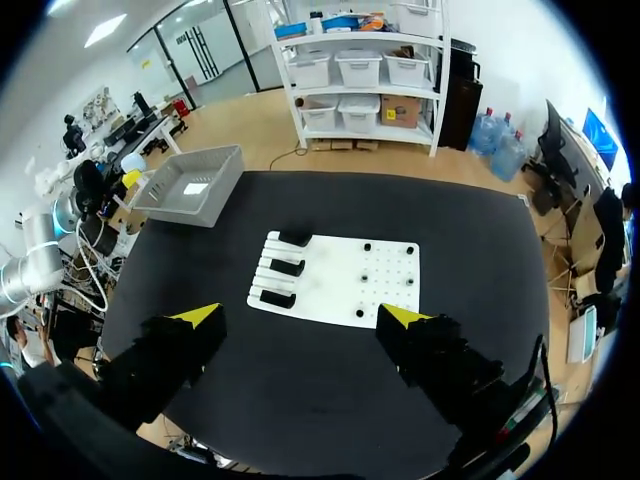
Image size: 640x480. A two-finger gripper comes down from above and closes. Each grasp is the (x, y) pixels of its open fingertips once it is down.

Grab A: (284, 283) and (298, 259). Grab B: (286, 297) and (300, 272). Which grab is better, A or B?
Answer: A

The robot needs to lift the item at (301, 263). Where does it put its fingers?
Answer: [[287, 280], [292, 260]]

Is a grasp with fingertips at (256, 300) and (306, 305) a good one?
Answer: Yes

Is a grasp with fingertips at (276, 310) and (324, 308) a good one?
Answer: No

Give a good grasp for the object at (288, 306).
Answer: [[277, 313], [283, 289]]

